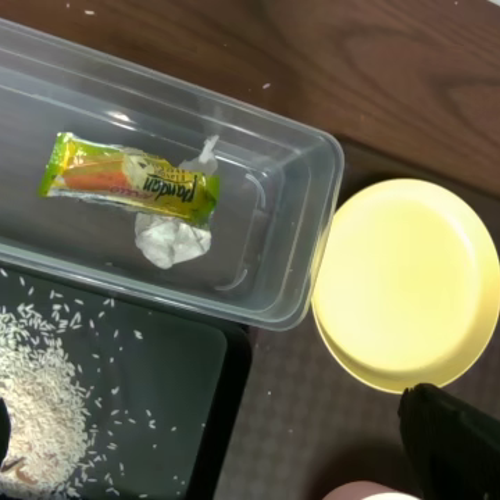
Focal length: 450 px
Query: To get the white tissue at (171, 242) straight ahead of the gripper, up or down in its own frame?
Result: down
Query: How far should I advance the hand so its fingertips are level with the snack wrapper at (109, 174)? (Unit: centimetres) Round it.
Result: 26
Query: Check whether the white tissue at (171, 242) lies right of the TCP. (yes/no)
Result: No
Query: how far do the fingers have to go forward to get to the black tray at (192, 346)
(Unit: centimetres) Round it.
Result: 23
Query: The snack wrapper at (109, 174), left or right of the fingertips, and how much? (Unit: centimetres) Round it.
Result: 7 left
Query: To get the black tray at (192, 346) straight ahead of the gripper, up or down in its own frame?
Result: down
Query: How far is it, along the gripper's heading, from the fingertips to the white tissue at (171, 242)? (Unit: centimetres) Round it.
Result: 24
